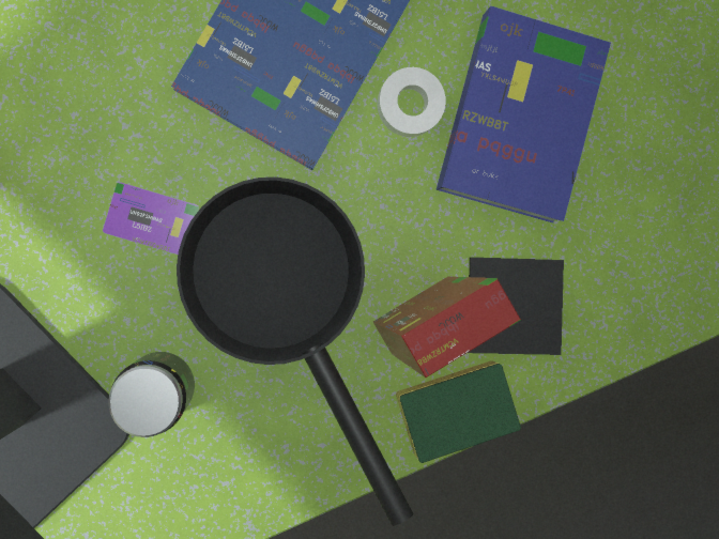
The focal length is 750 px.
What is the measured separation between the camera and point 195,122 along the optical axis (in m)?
0.76

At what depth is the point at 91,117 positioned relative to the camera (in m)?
0.75

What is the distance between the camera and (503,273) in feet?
2.60

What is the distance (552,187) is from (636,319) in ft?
0.57

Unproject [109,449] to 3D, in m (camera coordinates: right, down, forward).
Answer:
(-0.250, 0.180, 0.738)

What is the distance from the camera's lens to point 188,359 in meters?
0.76

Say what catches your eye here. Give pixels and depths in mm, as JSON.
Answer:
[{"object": "box", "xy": [446, 322], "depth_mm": 614}, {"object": "pot", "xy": [282, 294], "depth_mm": 765}, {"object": "tile", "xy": [531, 302], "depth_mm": 796}, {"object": "sponge", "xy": [458, 411], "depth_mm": 761}]

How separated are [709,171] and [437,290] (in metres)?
0.34

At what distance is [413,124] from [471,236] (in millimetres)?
132

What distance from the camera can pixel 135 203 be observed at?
75.0 cm

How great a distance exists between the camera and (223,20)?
74.6cm

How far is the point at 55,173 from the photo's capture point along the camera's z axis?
0.74 m

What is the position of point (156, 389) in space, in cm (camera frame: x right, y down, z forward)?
(-17.9, 10.6, 65.5)

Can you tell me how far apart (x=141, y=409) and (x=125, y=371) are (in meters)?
0.04

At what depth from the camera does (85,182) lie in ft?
2.44

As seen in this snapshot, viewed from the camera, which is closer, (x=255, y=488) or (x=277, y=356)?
(x=277, y=356)
